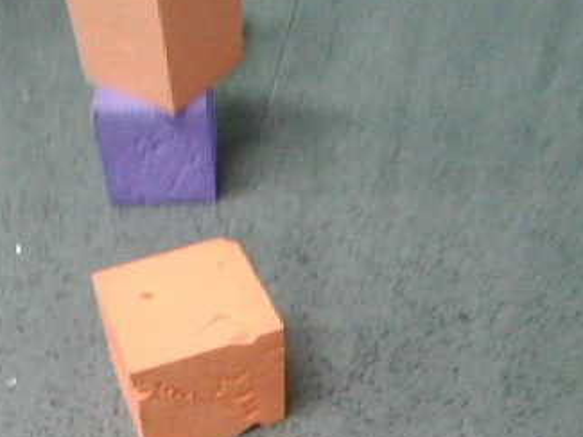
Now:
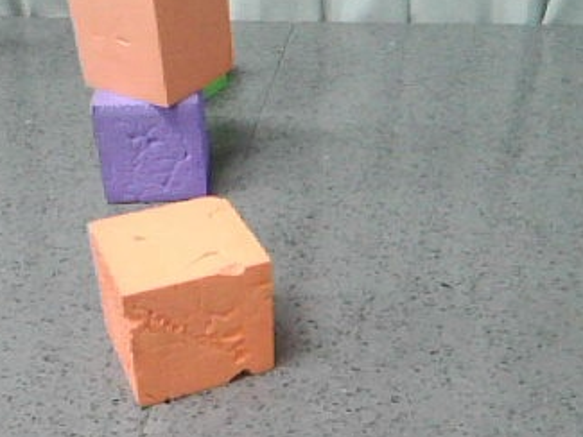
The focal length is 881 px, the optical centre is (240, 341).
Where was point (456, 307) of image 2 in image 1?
[473, 344]
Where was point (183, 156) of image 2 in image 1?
[191, 160]
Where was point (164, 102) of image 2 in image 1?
[170, 110]
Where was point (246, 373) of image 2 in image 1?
[257, 426]
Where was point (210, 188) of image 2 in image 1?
[219, 191]
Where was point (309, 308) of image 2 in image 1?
[321, 344]
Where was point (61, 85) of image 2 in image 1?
[59, 46]
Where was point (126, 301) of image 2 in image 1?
[134, 377]
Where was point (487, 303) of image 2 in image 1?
[505, 340]
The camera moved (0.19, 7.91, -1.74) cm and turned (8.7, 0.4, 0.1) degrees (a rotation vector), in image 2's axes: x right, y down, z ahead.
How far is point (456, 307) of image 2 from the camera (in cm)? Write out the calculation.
Same point in image 1: (473, 344)
Lens distortion: small
With the camera's turn undone = (473, 344) rotated by (-8.7, -0.4, -0.1) degrees = (469, 478)
Shift in y = 478 - 307 = 171 px
Pixels from centre = 478 - 341 = 137 px
Depth = (focal length · move down - pixels from centre · move ahead) / shift = (881 · 7.91 - 137 · (-1.74)) / 171 = (6968.71 - (-238.38)) / 171 = 7207.09 / 171 = 42.1 cm
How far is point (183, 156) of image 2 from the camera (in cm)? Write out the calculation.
Same point in image 1: (191, 160)
Lens distortion: small
With the camera's turn undone = (191, 160) rotated by (-8.7, -0.4, -0.1) degrees = (186, 296)
Shift in y = 296 - 156 = 140 px
Pixels from centre = 296 - 341 = -45 px
Depth = (focal length · move down - pixels from centre · move ahead) / shift = (881 · 7.91 - (-45) · (-1.74)) / 140 = (6968.71 - 78.3) / 140 = 6890.41 / 140 = 49.2 cm
